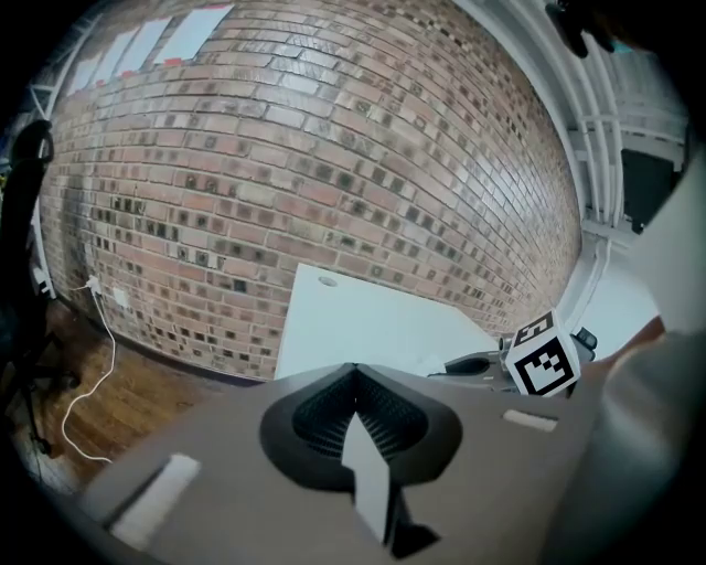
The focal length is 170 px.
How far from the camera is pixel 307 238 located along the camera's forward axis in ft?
1.640

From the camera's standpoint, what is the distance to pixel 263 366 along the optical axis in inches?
26.61

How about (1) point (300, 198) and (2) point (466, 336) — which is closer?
(1) point (300, 198)

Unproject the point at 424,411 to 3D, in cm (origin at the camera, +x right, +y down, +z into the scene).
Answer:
(2.6, 4.8, 4.9)

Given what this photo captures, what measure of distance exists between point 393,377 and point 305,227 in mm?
487

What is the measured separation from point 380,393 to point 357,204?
0.512 meters

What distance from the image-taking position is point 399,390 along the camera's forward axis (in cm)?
6.6

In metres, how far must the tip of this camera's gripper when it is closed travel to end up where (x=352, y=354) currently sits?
0.154

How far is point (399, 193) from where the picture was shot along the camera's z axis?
1.641 feet

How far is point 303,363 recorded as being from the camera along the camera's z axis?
0.199 meters

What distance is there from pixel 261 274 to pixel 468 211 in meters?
0.832

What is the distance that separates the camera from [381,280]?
625 mm

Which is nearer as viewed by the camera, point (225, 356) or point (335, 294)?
point (335, 294)

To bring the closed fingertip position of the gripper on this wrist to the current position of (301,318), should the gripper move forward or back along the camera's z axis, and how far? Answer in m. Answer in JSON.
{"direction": "forward", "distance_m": 0.171}

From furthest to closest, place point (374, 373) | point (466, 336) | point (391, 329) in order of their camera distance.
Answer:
point (466, 336), point (391, 329), point (374, 373)

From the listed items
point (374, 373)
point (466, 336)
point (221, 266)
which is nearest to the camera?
point (374, 373)

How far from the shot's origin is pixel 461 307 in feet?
2.669

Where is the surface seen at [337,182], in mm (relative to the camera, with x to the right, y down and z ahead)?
(-44, -294, 448)

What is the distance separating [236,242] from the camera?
17.65 inches

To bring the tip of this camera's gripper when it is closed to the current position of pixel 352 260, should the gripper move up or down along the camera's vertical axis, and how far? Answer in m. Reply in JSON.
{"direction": "up", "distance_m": 0.125}

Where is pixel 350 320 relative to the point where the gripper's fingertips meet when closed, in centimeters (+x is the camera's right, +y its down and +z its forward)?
(-1.1, 2.7, 22.7)

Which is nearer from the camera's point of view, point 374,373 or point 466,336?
point 374,373

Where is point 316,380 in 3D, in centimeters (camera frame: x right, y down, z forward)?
(-1.8, 5.1, 7.7)

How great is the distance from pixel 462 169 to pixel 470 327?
643 mm

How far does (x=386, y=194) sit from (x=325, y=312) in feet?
1.365

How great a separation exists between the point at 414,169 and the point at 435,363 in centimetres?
56.5

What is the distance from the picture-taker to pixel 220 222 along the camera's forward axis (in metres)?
0.410
